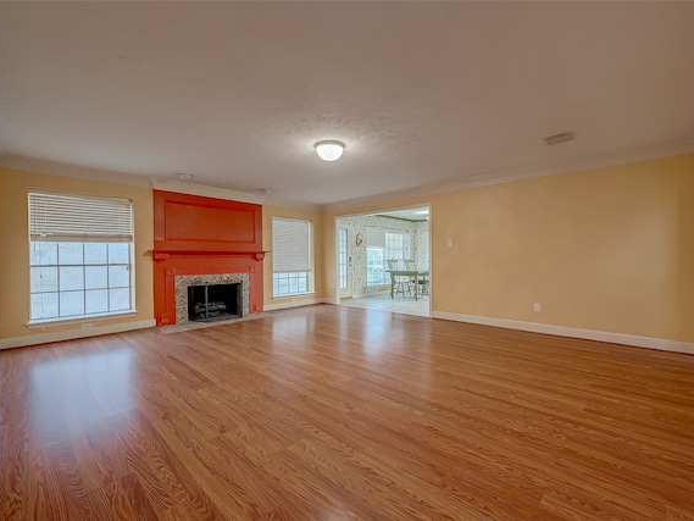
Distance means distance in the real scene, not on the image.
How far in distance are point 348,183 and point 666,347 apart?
181 inches

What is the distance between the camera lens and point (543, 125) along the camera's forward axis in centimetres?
318

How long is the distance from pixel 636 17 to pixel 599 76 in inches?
23.2

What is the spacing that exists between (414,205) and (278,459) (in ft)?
16.7

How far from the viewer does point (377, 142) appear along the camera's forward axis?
11.8 ft

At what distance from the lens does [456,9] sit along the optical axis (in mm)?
1711

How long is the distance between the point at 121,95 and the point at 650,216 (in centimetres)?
549

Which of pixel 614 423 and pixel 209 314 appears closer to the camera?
pixel 614 423

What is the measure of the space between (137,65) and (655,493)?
369cm

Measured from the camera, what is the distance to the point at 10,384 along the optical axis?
284cm

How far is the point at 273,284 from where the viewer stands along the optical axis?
7019 mm

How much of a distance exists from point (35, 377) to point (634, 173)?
670 cm

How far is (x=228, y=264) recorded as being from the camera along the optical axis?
20.1 feet

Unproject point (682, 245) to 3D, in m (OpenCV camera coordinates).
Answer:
(3.71, -0.16, 3.73)

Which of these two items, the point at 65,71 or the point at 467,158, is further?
the point at 467,158

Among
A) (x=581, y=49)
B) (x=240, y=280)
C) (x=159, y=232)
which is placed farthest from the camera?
(x=240, y=280)

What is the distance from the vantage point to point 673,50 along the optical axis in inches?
81.7

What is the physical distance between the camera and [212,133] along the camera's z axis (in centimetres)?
332

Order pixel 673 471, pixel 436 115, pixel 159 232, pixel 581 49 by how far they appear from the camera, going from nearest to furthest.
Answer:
pixel 673 471 → pixel 581 49 → pixel 436 115 → pixel 159 232

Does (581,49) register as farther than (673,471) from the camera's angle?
Yes

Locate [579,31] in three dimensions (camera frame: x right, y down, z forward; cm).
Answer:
(131, -129, 189)

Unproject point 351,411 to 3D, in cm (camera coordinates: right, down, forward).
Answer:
(3, 107, 236)

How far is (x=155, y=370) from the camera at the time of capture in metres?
3.22
